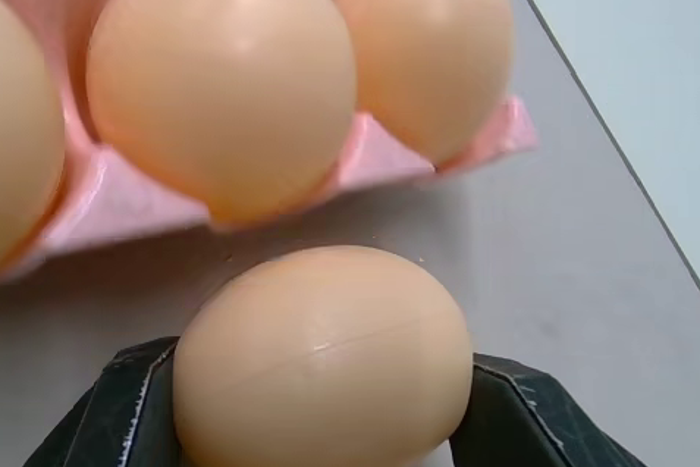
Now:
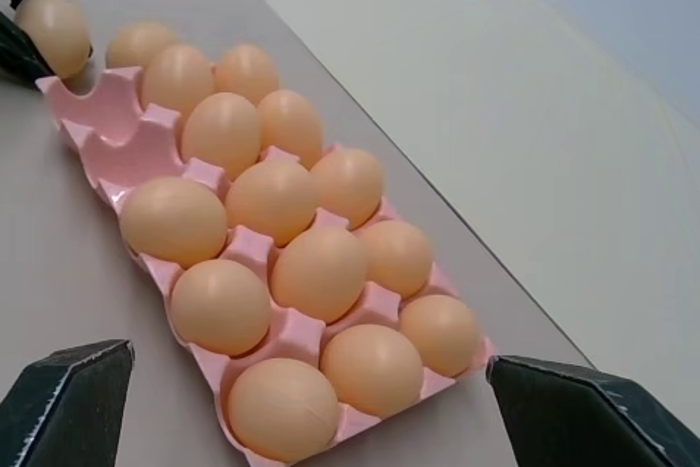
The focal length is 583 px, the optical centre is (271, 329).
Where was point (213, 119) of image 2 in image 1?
out of view
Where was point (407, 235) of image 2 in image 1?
out of view
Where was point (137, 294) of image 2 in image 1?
out of view
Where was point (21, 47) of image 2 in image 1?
out of view
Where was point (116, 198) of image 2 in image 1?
out of view
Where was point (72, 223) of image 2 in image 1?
out of view
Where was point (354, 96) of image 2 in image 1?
out of view
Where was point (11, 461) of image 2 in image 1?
on the gripper
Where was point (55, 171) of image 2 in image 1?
out of view
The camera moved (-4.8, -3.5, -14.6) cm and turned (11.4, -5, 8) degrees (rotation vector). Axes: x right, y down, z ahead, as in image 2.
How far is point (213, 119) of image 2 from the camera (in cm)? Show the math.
In image 1: out of view, so can't triangulate
Depth by eye ≈ 28.8 cm
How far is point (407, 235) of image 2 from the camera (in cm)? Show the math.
In image 1: out of view, so can't triangulate
Depth by eye ≈ 27.8 cm
